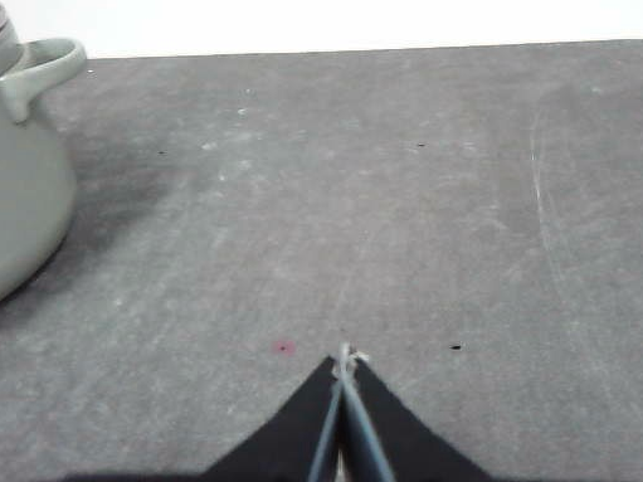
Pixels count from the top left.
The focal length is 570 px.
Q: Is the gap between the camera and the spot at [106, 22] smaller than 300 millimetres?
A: No.
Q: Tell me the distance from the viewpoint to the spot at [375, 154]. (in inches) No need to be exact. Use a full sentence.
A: The spot at [375, 154] appears at a camera distance of 19 inches.
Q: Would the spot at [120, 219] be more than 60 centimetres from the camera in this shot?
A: No.
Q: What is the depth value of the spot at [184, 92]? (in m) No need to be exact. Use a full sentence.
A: Looking through the camera, the spot at [184, 92] is about 0.62 metres away.
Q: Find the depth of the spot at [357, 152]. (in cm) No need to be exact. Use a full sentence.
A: The estimated depth of the spot at [357, 152] from the camera is 47 centimetres.
